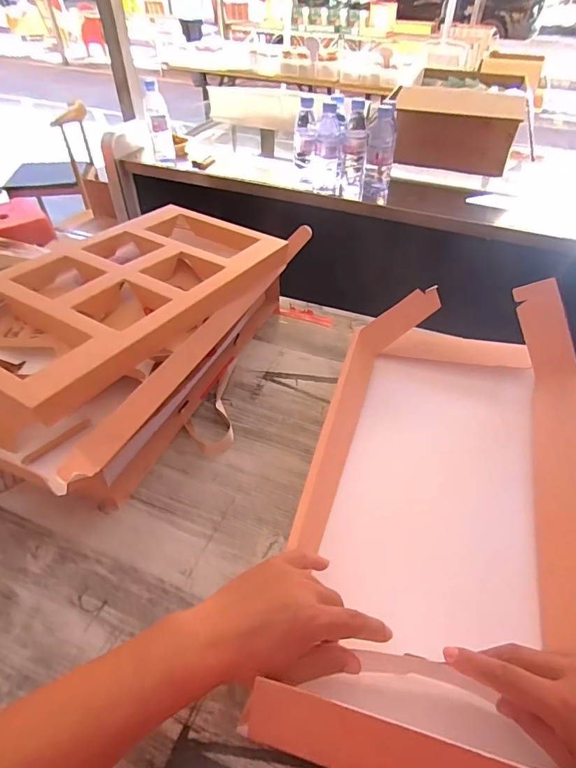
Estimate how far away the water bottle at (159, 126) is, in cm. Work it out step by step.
Endpoints: (147, 78), (168, 163)
Real size ≈ 23.1 cm
Size in the image = √((168 - 147)² + (163 - 78)²) = 88 px
Focal length ≈ 430 px
Depth = focal length × real size / size in the image = 430 × 23.1 / 88 = 112.9 cm
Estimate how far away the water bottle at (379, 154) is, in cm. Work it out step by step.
Endpoints: (384, 103), (374, 203)
Real size ≈ 23.5 cm
Size in the image = √((384 - 374)² + (203 - 103)²) = 100 px
Depth = focal length × real size / size in the image = 430 × 23.5 / 100 = 101.0 cm
